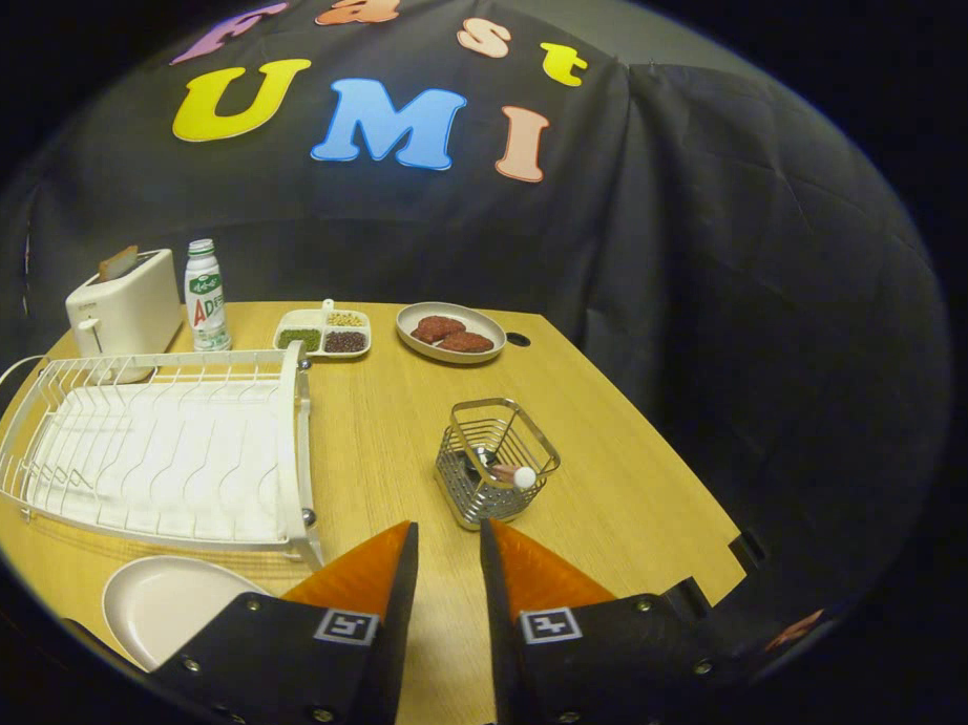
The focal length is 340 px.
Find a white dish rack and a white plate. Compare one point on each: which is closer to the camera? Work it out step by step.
White dish rack: at (164, 457), depth ≈ 25.7 cm
White plate: at (476, 321), depth ≈ 66.5 cm
Depths: 25.7 < 66.5
Closer to the camera: white dish rack
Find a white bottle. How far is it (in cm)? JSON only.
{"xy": [206, 318], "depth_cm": 37.2}
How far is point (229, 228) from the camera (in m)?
0.600
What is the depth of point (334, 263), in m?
0.772
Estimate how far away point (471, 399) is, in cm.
48.3
